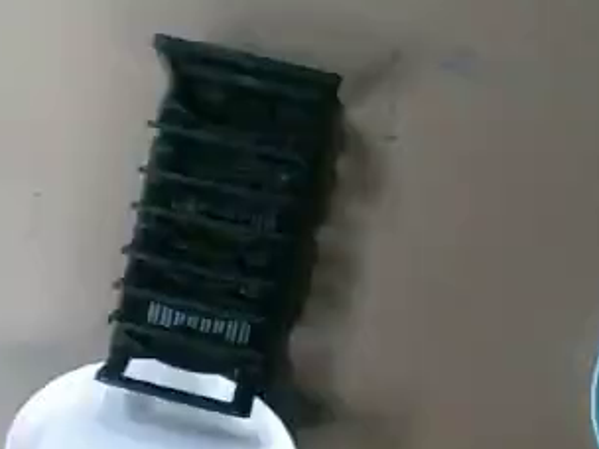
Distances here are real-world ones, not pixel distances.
Between the spot at pixel x=527, y=52 and the spot at pixel x=387, y=26, the distance is ten centimetres.
In this image, the depth of the spot at pixel x=499, y=223 is roughly fifty-six centimetres.
The spot at pixel x=420, y=327 sits fifty-six centimetres from the camera.
Along the camera's viewing axis, the spot at pixel x=527, y=52 is fifty-five centimetres out.
The camera is separated from the spot at pixel x=387, y=26 by fifty-five centimetres.
The actual distance between the spot at pixel x=420, y=327 and the spot at pixel x=359, y=420 is close to eight centimetres.
The distance between the lens and the spot at pixel x=56, y=272 is fifty-six centimetres.
